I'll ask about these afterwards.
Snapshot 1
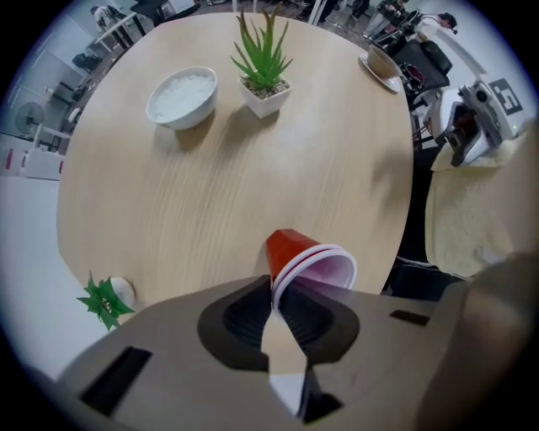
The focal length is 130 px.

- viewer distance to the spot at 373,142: 7 inches
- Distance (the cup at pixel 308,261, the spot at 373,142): 10 inches
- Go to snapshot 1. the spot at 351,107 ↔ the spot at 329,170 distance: 6 inches
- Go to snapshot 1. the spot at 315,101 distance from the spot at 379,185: 7 inches
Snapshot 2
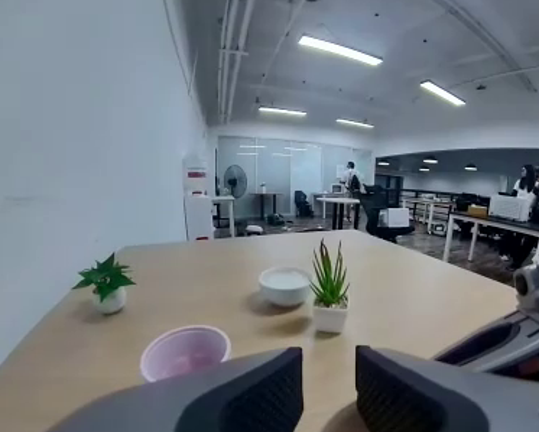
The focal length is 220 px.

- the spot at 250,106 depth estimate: 223 inches
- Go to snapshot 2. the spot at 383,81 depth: 167 inches
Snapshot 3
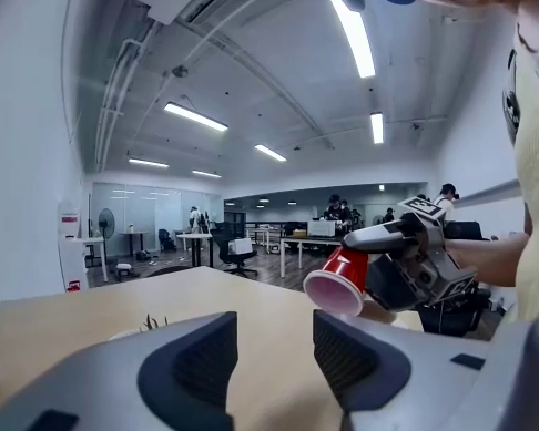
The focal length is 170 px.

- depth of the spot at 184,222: 219 inches
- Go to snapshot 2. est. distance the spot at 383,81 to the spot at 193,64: 160 inches
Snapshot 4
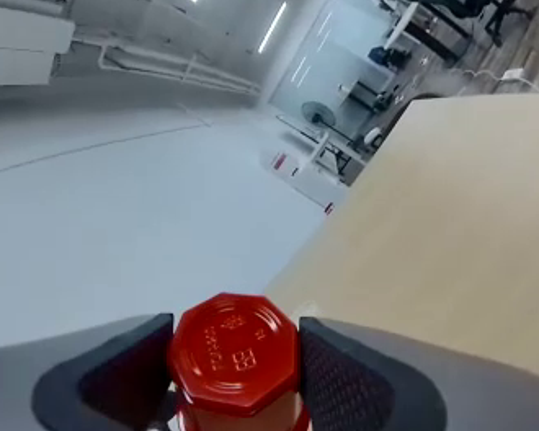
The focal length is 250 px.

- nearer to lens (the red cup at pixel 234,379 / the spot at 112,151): The red cup at pixel 234,379
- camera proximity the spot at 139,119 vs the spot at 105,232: The spot at 105,232
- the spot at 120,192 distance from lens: 48 inches
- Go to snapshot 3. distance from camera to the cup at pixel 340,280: 6 inches
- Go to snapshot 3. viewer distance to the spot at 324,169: 194 inches
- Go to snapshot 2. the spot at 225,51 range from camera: 103 inches
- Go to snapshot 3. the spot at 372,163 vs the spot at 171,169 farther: The spot at 171,169
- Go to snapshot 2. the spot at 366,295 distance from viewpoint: 15 inches
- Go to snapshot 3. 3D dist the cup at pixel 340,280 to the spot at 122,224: 234 inches
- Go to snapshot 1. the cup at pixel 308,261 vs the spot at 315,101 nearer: The cup at pixel 308,261
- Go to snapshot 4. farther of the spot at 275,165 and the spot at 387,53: The spot at 387,53
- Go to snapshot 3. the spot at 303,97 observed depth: 116 inches
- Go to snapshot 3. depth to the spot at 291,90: 108 inches
